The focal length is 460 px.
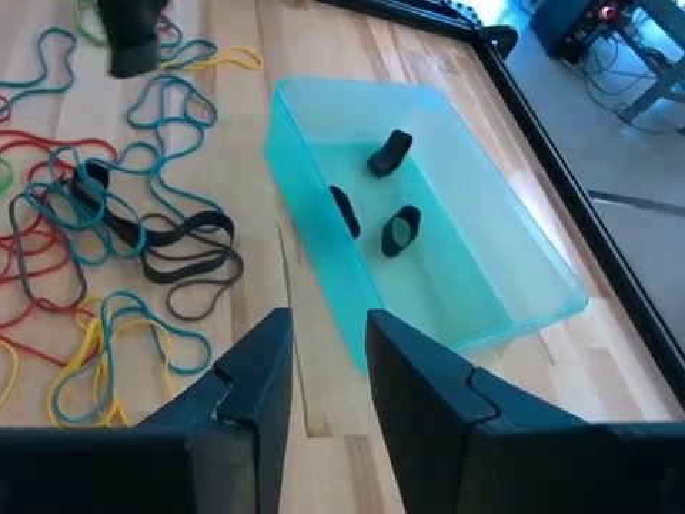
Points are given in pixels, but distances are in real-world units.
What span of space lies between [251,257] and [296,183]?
0.07m

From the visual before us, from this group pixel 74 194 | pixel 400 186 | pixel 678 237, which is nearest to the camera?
pixel 74 194

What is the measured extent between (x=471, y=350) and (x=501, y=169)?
265 mm

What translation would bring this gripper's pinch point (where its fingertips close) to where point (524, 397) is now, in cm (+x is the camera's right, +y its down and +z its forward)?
(2.7, 0.2, -3.9)

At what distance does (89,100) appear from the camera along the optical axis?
370 millimetres

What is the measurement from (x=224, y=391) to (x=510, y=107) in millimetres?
679

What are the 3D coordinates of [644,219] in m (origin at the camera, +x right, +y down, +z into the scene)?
(1.500, -0.190, 2.471)

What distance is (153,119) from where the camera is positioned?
0.39 meters

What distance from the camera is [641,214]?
97.97 inches

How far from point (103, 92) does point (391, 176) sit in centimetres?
27.8

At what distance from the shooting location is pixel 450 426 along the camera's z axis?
2.70 inches

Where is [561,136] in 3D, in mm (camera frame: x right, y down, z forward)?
(1194, -664, 2674)

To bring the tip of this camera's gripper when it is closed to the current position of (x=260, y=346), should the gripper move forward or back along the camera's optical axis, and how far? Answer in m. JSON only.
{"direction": "back", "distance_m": 0.027}

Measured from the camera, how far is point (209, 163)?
1.262 feet

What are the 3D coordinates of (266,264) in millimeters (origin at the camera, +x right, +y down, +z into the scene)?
(-59, 6, 351)

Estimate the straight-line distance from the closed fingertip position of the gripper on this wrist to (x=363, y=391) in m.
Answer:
0.23

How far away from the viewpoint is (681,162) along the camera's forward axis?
3.04 m

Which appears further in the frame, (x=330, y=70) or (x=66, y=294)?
(x=330, y=70)

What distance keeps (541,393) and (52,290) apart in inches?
14.52

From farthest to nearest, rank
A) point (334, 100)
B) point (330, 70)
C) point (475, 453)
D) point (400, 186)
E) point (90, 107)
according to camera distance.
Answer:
point (330, 70) → point (400, 186) → point (334, 100) → point (90, 107) → point (475, 453)

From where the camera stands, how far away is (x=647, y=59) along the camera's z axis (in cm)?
326.3

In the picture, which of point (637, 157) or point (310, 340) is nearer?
point (310, 340)

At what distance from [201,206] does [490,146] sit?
1.240 feet

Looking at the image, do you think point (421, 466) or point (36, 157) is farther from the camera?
point (36, 157)

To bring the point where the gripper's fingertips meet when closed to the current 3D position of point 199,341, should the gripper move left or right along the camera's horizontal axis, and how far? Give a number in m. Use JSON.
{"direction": "left", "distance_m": 0.093}

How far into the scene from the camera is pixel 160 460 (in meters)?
0.03

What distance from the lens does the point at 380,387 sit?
96mm
